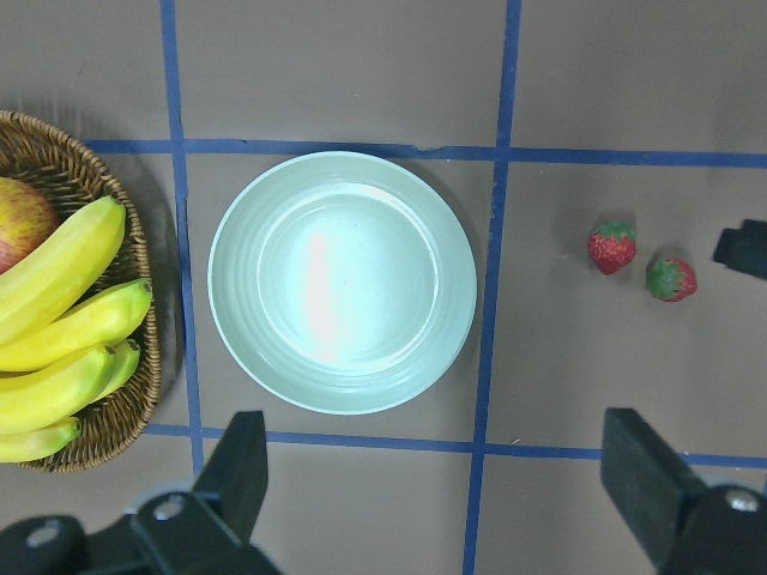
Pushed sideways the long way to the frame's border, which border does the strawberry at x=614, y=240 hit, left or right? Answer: Left.
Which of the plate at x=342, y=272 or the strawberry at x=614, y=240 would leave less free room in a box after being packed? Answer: The plate.
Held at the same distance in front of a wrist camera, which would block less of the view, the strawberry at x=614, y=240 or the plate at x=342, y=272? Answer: The strawberry.
